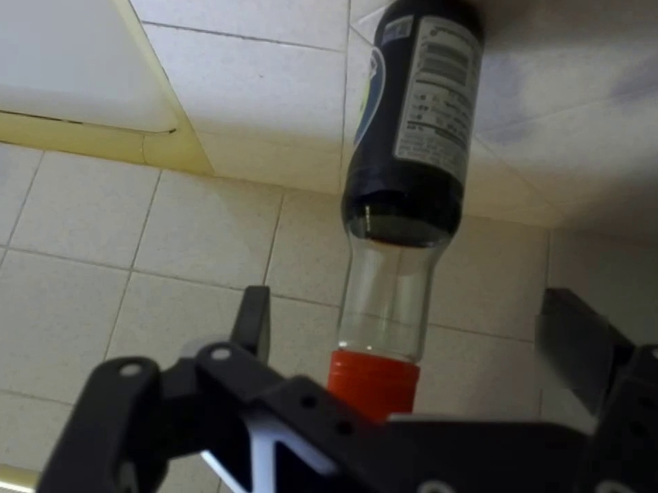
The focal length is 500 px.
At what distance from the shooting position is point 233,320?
0.382m

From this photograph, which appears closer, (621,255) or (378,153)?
(378,153)

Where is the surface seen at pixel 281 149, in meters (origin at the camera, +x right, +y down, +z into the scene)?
(-0.034, -0.069, 0.357)

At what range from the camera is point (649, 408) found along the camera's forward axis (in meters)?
0.092

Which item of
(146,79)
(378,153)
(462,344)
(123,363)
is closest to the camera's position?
(123,363)

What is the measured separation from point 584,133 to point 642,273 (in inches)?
6.99

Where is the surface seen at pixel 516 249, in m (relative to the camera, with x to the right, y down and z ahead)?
(0.148, 0.002, 0.406)

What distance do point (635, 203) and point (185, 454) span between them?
1.126 feet

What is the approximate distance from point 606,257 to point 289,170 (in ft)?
0.842

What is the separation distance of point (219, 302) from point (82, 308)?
10.7 cm

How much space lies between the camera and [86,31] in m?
0.314

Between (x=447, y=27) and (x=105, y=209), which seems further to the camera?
(x=105, y=209)

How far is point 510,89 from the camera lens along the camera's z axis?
0.256m

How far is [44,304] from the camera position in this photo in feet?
1.259

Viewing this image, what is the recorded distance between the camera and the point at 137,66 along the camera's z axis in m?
0.337

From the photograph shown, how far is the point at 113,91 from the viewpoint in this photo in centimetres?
37.1

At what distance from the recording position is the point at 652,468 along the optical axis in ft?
0.250

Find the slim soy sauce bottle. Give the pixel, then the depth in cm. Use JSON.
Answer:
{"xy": [403, 196], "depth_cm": 17.6}
